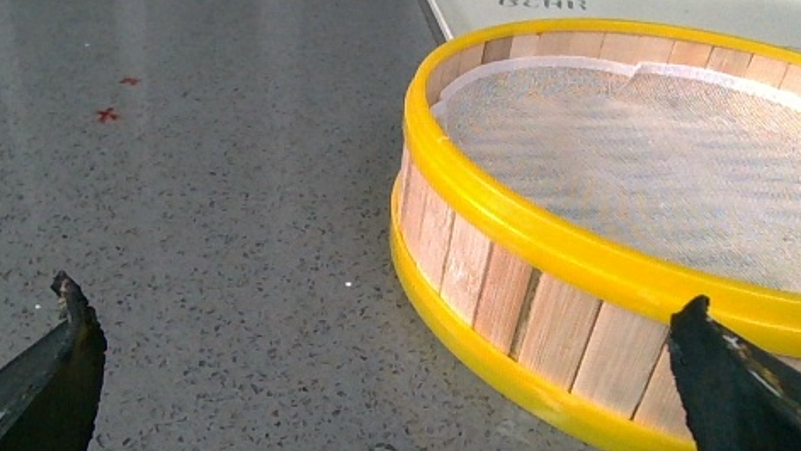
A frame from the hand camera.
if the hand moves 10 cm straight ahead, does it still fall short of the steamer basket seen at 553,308 no
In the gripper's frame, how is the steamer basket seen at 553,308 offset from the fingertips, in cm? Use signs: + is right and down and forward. 5.8, 5.7, 7.4
